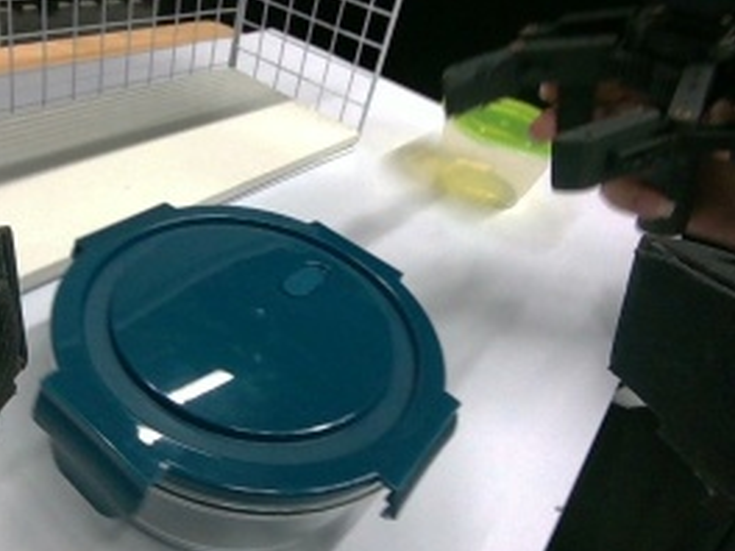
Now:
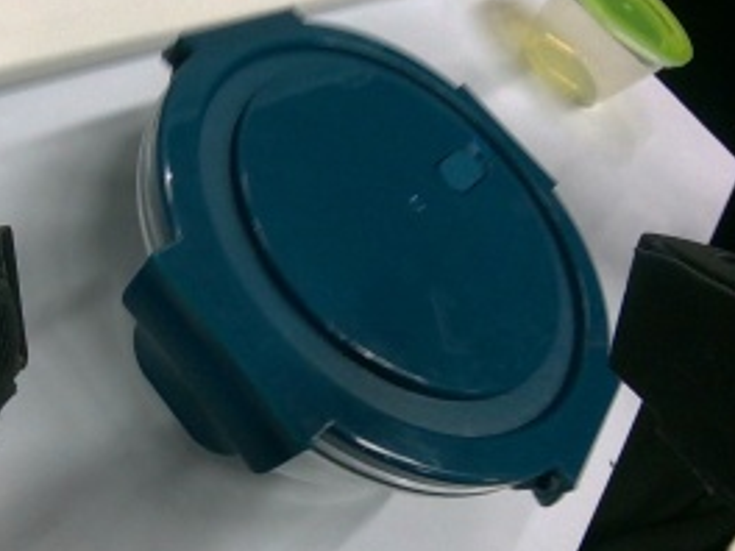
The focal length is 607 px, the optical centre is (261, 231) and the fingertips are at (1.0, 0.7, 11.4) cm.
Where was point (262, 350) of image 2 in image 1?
[118, 423]
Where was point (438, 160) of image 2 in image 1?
[283, 277]
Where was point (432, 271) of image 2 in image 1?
[269, 352]
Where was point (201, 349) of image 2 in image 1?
[77, 431]
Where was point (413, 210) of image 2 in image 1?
[256, 316]
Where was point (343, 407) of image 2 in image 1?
[185, 456]
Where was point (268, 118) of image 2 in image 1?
[137, 279]
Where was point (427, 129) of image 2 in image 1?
[274, 258]
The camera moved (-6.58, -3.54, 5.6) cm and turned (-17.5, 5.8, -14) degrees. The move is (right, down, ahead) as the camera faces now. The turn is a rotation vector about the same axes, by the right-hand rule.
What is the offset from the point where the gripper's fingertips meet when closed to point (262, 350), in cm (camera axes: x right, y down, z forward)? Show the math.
Same point in image 1: (118, 423)
Lens distortion: small
Corrected for the turn = (118, 423) rotated by (17.5, -5.8, 14) degrees = (39, 189)
Shift in x = 39 - 262 = -223 px
Pixels from centre = 39 - 261 = -222 px
Depth = (focal length · move right - pixels from centre · move ahead) / shift = (607 · (-6.58) - (-222) · 5.6) / (-223) = (-3994.06 - (-1243.2)) / (-223) = -2750.86 / (-223) = 12.3 cm
Right of the camera = (x - centre x) · depth / focal length = (262 - 261) · 12.3 / 607 = 0.0 cm
Down from the camera = (y - centre y) · depth / focal length = (350 - 231) · 12.3 / 607 = 2.4 cm
Offset = (right, down, depth) - fingertips = (0.0, 2.4, 12.3) - (1.0, 0.7, 11.4) = (-1.0, 1.7, 0.9) cm
Between the fingers? no
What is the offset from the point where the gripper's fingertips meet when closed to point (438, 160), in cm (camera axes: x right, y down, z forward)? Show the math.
Same point in image 1: (283, 277)
Lens distortion: small
Corrected for the turn = (283, 277) rotated by (17.5, -5.8, 14) degrees = (232, 87)
Shift in x = 232 - 438 = -206 px
Pixels from centre = 232 - 261 = -29 px
Depth = (focal length · move right - pixels from centre · move ahead) / shift = (607 · (-6.58) - (-29) · 5.6) / (-206) = (-3994.06 - (-162.4)) / (-206) = -3831.66 / (-206) = 18.6 cm
Right of the camera = (x - centre x) · depth / focal length = (438 - 261) · 18.6 / 607 = 5.4 cm
Down from the camera = (y - centre y) · depth / focal length = (160 - 231) · 18.6 / 607 = -2.2 cm
Offset = (right, down, depth) - fingertips = (5.4, -2.2, 18.6) - (1.0, 0.7, 11.4) = (4.4, -2.9, 7.2) cm
Between the fingers? no
